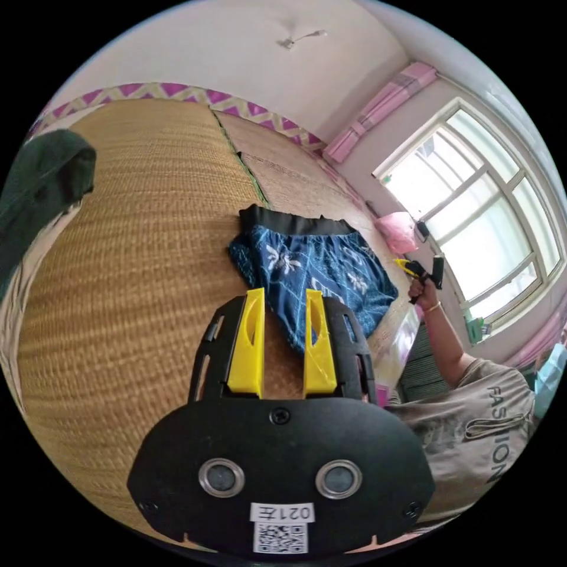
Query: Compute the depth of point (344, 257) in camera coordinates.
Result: 50.2 centimetres.
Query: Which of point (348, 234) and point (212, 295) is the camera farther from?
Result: Point (348, 234).
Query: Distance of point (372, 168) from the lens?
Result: 152.6 centimetres.
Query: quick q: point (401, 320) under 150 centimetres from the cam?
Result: Yes.
